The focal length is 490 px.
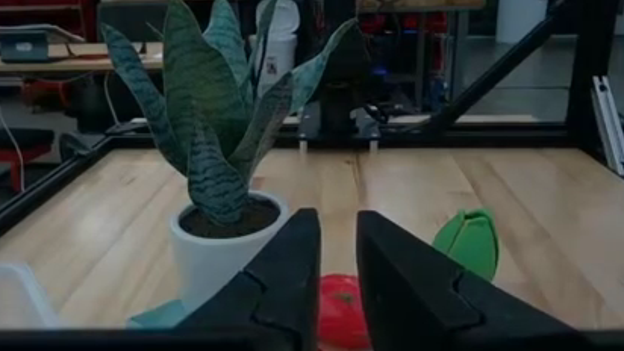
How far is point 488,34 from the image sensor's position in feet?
16.861

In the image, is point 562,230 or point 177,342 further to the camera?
point 562,230

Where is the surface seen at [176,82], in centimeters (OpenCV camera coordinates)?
(-8.4, -5.7, 29.7)

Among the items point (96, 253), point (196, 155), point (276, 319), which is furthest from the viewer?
point (96, 253)

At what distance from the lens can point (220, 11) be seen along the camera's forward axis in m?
0.406

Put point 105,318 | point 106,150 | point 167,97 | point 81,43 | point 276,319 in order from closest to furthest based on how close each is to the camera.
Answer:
point 276,319
point 167,97
point 105,318
point 106,150
point 81,43

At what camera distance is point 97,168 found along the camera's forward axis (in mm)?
705

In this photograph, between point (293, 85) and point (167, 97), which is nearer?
point (167, 97)

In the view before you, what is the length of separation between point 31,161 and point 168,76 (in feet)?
10.795

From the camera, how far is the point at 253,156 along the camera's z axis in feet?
1.155

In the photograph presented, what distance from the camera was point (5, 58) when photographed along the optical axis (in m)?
2.431

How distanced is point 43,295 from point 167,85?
5.68 inches

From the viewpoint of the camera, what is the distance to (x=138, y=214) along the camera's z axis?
1.858 feet

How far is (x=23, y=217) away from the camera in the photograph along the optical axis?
0.557m

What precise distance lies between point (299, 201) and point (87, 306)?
265 millimetres

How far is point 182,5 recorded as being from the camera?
0.864 feet

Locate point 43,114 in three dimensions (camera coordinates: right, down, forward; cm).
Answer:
(-227.7, -51.9, 402.1)

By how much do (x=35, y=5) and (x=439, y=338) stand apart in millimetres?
5979

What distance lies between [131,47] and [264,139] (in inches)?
5.06

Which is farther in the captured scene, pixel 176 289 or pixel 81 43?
pixel 81 43

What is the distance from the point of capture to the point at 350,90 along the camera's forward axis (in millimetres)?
751

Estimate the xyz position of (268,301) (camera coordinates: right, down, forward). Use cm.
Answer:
(-0.6, 1.7, 6.6)

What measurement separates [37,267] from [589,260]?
52.0 cm
